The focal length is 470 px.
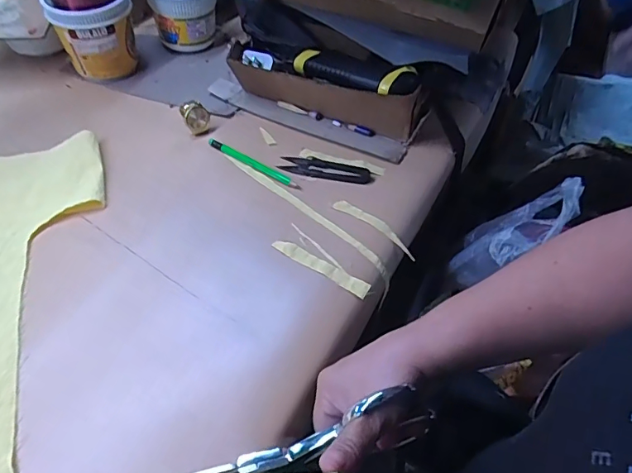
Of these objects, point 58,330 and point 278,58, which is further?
point 278,58

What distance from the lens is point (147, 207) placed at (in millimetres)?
460

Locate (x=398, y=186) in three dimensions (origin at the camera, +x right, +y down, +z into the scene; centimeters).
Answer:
(8.5, -5.2, 48.5)

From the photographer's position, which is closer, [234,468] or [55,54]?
[234,468]

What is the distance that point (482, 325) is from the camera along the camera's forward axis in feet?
0.965

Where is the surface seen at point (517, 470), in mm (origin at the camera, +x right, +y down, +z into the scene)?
(89, 104, 207)

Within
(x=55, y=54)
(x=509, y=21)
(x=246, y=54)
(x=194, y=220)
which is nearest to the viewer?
(x=194, y=220)

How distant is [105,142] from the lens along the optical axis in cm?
51.5

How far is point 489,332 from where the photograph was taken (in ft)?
0.958

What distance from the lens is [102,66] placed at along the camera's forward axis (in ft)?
1.843

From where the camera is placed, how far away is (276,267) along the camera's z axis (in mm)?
417

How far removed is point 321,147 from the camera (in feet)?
1.681

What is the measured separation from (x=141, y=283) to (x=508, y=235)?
1.128 feet

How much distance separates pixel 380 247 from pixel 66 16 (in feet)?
1.410

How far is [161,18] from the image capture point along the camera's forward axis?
593mm

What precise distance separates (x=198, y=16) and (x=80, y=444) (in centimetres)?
49.9

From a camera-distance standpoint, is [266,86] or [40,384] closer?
[40,384]

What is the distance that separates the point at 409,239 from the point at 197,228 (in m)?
0.204

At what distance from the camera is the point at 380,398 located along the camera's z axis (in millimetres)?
283

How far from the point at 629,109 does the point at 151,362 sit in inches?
35.21

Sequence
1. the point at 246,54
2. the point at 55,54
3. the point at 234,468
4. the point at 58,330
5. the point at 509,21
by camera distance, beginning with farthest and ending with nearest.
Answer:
the point at 509,21 → the point at 55,54 → the point at 246,54 → the point at 58,330 → the point at 234,468

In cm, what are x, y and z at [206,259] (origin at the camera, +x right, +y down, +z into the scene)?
(-9.9, 2.1, 42.5)

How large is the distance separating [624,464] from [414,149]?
0.400 m
